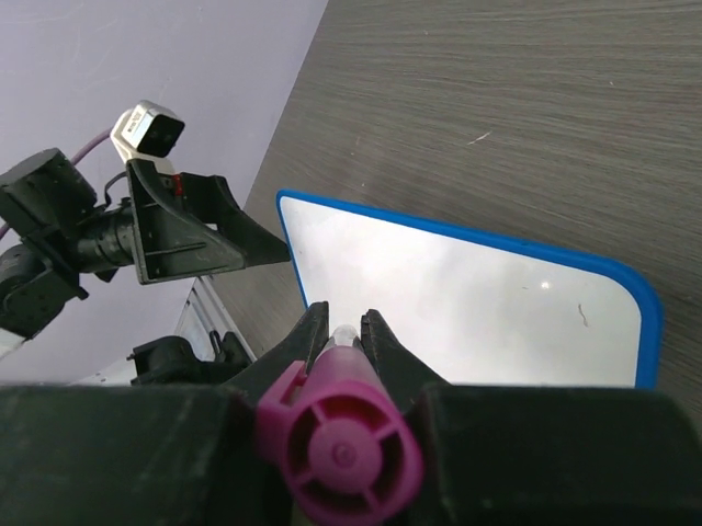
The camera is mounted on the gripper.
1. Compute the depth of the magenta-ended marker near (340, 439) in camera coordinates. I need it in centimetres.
Around 5.1 cm
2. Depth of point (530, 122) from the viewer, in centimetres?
Around 36.2 cm
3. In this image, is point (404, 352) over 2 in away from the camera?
Yep
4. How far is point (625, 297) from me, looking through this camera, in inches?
Around 6.0 in
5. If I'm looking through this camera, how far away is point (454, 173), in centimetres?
Around 41.3 cm
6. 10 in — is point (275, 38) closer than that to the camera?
Nope
